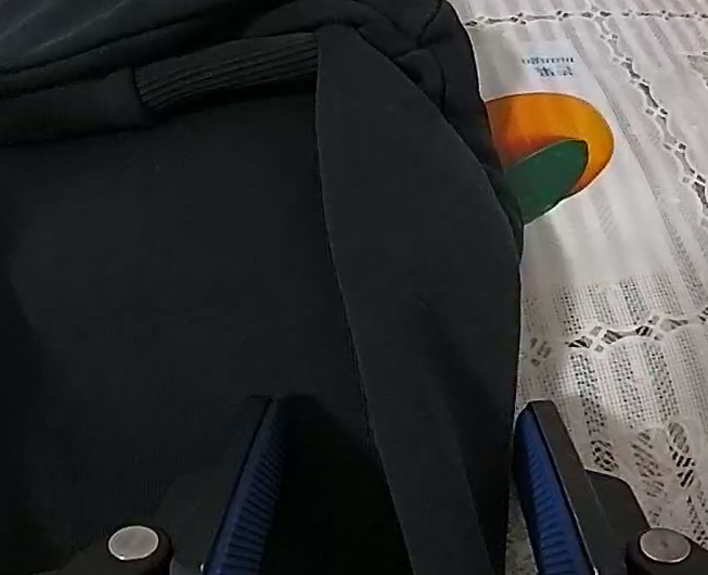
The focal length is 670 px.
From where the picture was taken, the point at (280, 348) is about 13.0 cm away.
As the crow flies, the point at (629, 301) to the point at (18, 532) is 13.3 cm.
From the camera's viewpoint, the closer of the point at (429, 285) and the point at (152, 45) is the point at (429, 285).
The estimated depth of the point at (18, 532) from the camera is 10.9 cm.
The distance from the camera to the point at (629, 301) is 13.5 cm.
